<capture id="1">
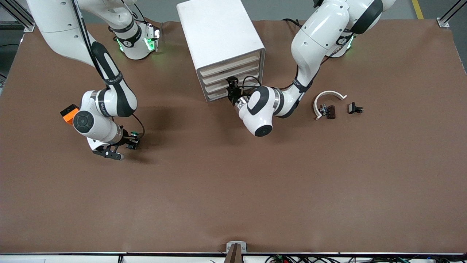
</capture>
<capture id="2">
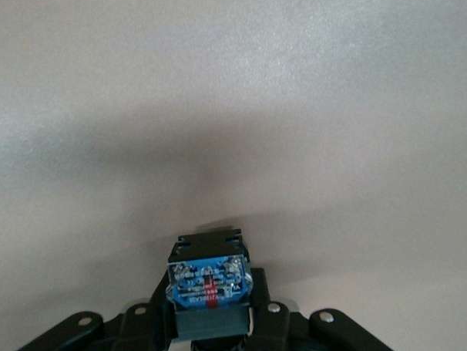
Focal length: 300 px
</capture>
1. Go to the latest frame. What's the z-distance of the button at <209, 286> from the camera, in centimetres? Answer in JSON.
{"answer_cm": 12.6}
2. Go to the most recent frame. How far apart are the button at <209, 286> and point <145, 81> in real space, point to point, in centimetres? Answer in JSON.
{"answer_cm": 9.7}
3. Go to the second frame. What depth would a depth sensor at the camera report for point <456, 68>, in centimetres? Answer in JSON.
{"answer_cm": 14.1}
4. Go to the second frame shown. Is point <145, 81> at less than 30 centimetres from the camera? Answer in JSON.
{"answer": true}
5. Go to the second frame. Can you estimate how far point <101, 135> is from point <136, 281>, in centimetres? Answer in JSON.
{"answer_cm": 8.1}
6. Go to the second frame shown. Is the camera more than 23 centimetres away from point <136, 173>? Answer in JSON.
{"answer": false}
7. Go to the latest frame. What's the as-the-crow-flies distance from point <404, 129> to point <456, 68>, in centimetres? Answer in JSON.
{"answer_cm": 3.6}
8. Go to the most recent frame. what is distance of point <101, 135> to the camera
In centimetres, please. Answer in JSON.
{"answer_cm": 14.4}
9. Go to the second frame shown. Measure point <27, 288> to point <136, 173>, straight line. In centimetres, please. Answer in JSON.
{"answer_cm": 9.2}
